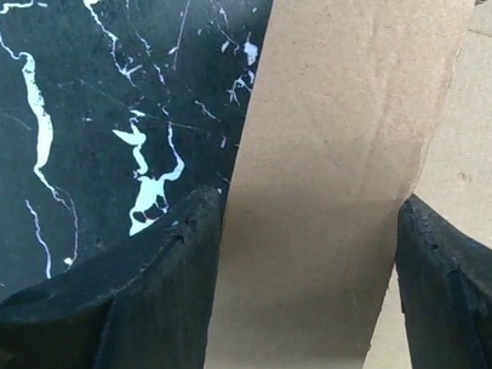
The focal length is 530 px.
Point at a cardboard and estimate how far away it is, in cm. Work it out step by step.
Pixel: (369, 18)
Edges: (234, 171), (395, 213)
Apparent size = √((395 - 234)² + (213 - 171)²) = 166 px
True size ≈ 4.3 cm
Depth = focal length × true size / apparent size = 530 × 4.3 / 166 = 13.7 cm
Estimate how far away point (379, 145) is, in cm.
13.2
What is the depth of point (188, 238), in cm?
10.7
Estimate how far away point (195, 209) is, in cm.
12.3
